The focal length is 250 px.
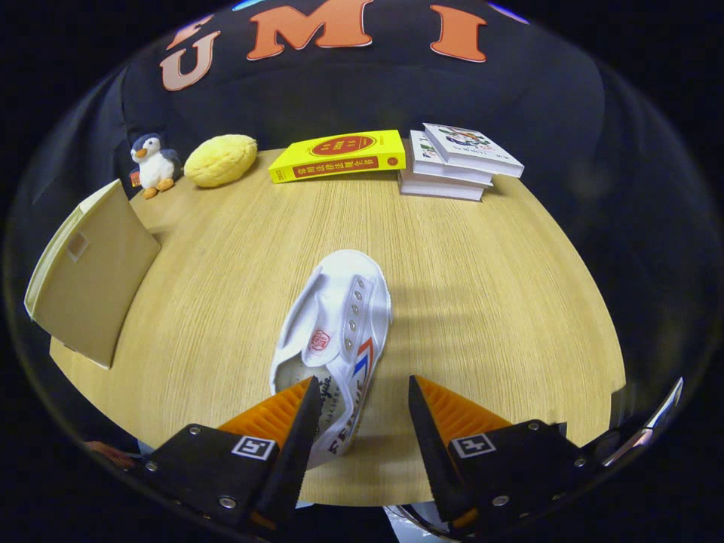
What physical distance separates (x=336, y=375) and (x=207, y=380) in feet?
0.54

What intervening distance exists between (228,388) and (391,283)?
0.22 m

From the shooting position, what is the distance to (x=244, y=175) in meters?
0.49

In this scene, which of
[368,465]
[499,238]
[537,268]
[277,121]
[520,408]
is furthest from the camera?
[277,121]

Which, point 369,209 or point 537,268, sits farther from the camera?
point 369,209

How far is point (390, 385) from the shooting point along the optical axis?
204 millimetres

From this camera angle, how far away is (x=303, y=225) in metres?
0.35

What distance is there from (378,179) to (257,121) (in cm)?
50.8

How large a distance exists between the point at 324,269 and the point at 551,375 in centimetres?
28.7

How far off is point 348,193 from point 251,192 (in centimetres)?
19.7

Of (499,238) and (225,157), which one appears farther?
(225,157)

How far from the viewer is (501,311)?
0.25 m

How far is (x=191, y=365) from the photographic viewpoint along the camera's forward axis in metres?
0.21

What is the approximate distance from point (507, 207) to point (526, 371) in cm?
33.3

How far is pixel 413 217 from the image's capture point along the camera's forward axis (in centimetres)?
36.0

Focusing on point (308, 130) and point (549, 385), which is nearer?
point (549, 385)

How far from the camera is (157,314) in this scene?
0.25 meters

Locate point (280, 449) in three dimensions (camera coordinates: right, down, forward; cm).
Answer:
(-3.2, 7.9, 6.8)

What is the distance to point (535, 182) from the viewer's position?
24.31 inches

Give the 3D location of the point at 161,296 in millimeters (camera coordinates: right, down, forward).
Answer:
(-292, 38, 271)

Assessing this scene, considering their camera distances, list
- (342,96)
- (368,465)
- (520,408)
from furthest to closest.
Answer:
1. (342,96)
2. (520,408)
3. (368,465)

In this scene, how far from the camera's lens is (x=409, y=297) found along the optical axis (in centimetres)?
26.9

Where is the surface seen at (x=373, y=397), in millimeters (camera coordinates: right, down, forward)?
(10, 130, 196)
